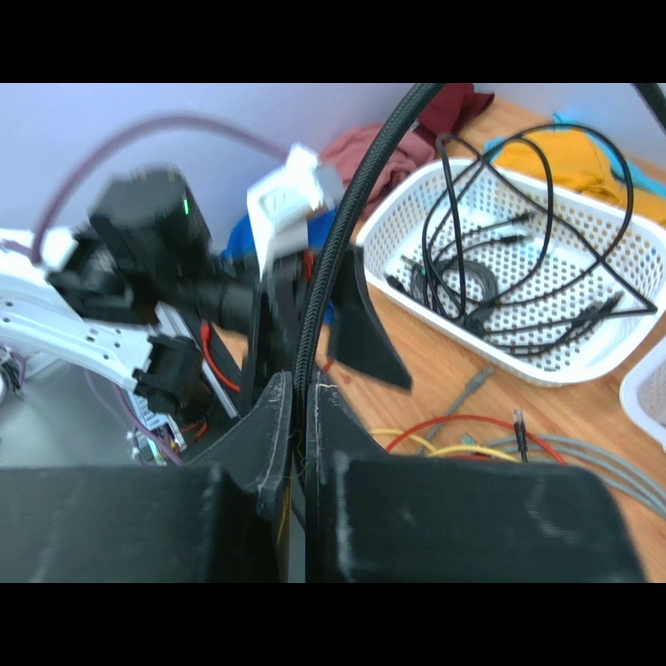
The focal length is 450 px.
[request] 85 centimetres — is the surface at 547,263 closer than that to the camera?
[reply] Yes.
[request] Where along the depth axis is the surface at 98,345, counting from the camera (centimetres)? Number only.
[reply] 48.7
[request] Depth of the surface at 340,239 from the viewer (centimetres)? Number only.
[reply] 12.2
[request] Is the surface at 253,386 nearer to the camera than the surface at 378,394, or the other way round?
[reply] surface at 253,386
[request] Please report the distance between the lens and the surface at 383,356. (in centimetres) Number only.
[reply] 36.1
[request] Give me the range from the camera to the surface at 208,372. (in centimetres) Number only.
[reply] 67.8
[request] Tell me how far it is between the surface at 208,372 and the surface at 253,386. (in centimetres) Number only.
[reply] 42.5
